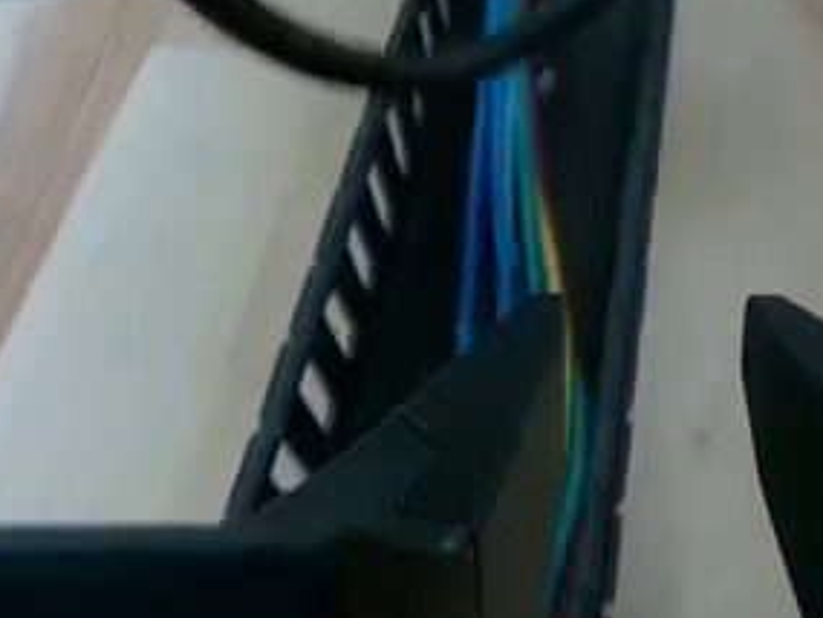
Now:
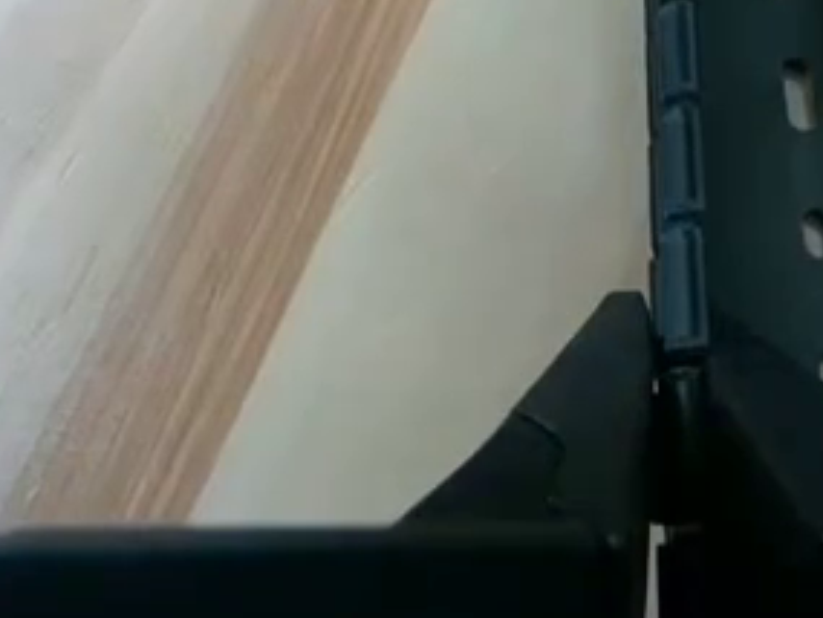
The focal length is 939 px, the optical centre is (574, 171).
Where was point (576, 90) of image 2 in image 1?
[225, 157]
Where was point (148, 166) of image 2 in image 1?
out of view
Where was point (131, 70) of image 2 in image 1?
out of view
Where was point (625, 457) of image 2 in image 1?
on the gripper
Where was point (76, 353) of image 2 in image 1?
out of view
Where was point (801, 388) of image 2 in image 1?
on the gripper
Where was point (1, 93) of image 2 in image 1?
out of view
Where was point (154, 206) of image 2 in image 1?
out of view
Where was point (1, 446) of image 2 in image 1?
out of view
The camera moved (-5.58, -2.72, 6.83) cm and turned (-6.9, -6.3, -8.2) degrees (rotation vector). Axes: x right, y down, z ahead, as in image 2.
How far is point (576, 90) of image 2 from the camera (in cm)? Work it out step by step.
Match in image 1: (225, 157)
Lens distortion: small
With the camera's turn undone = (225, 157) rotated by (6.9, 6.3, 8.2) degrees = (348, 4)
Shift in x = 348 - 576 = -228 px
Pixels from centre = 348 - 574 = -226 px
Depth = (focal length * move right - pixels from centre * move ahead) / shift = (939 * (-5.58) - (-226) * 6.83) / (-228) = (-5239.62 - (-1543.58)) / (-228) = -3696.04 / (-228) = 16.2 cm
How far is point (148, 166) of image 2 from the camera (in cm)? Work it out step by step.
Match in image 1: out of view, so can't triangulate
Estimated depth: about 15.1 cm
